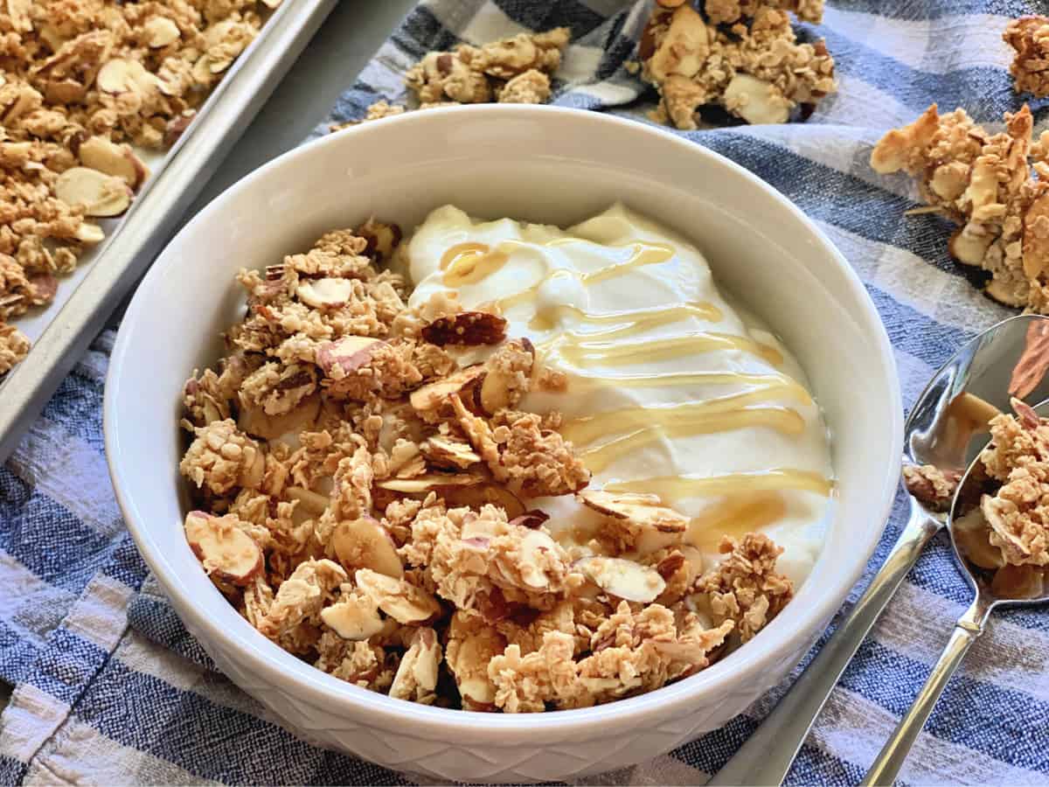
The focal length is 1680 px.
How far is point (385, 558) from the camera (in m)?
0.308
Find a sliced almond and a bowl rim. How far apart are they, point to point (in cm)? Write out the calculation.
Sliced almond: at (635, 509), depth ≈ 31.4 cm
Bowl rim: at (487, 720), depth ≈ 28.1 cm
Offset across the image ≈ 4.3 cm
Depth offset = 31.4 - 28.1 = 3.3 cm
Straight-line distance = √(offset across the image² + depth offset²) = √(4.3² + 3.3²) = 5.4 cm
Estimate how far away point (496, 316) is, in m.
0.338
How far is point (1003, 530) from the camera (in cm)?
33.4
